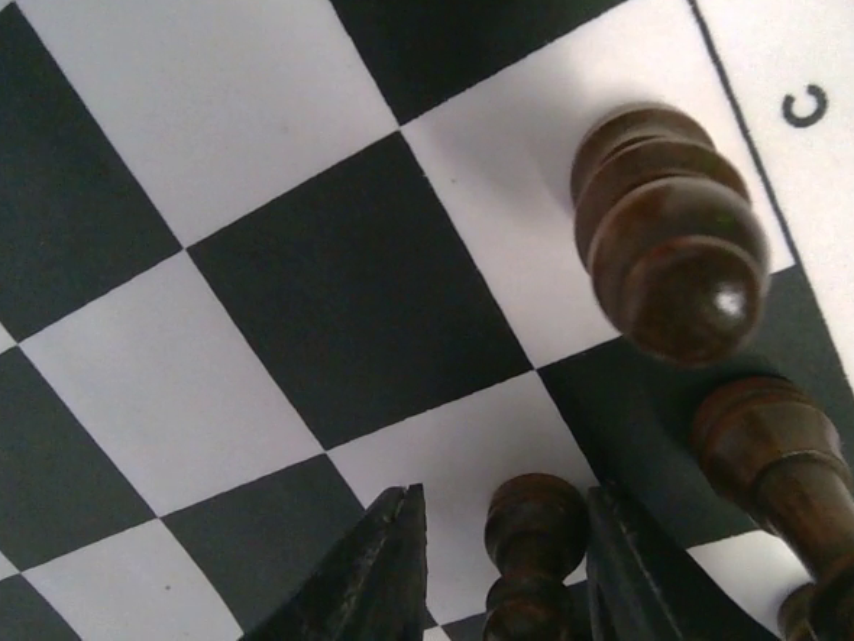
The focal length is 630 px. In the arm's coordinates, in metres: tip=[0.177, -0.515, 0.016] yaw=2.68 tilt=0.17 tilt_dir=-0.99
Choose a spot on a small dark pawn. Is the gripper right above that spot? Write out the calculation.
Small dark pawn: pixel (534, 533)
Spot straight below the gripper: (505, 518)
Offset right in the picture ≈ 0.005 m
Offset up in the picture ≈ 0.003 m
Picture right, in the arm's axes = (cos(yaw), sin(yaw)) = (cos(2.68), sin(2.68)) = (-0.895, 0.445)
Picture up, in the arm's axes = (-sin(yaw), cos(yaw)) = (-0.445, -0.895)
Move = offset right × picture right + offset up × picture up = 0.005 × (-0.895, 0.445) + 0.003 × (-0.445, -0.895) = (-0.006, 0.000) m
New position = tip + move = (0.177, -0.515) + (-0.006, 0.000) = (0.171, -0.515) m
Length of the move = √((-0.006)² + 0.000²) = 0.006 m
Lined up (within 0.02 m)? 0.006 < 0.02, so yes
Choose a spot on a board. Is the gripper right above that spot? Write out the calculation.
Board: pixel (241, 316)
Spot straight below the gripper: (505, 518)
Offset right in the picture ≈ -0.039 m
Offset up in the picture ≈ 0.031 m
Picture right, in the arm's axes = (cos(yaw), sin(yaw)) = (cos(2.68), sin(2.68)) = (-0.895, 0.445)
Picture up, in the arm's axes = (-sin(yaw), cos(yaw)) = (-0.445, -0.895)
Move = offset right × picture right + offset up × picture up = -0.039 × (-0.895, 0.445) + 0.031 × (-0.445, -0.895) = (0.021, -0.045) m
New position = tip + move = (0.177, -0.515) + (0.021, -0.045) = (0.198, -0.560) m
Length of the move = √(0.021² + (-0.045)²) = 0.050 m
Lined up (within 0.02 m)? 0.050 ≥ 0.02, so no
